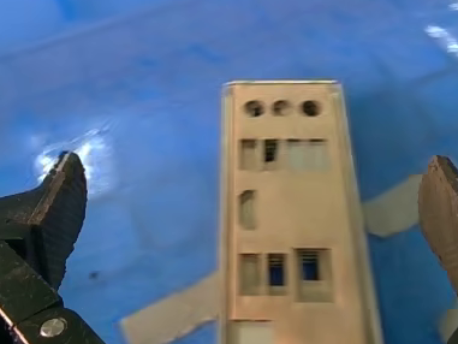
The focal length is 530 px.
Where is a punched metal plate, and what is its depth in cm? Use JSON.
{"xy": [296, 244], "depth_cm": 19.2}
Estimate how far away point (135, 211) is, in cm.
22.6
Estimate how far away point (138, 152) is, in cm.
24.5
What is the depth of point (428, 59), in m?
0.274
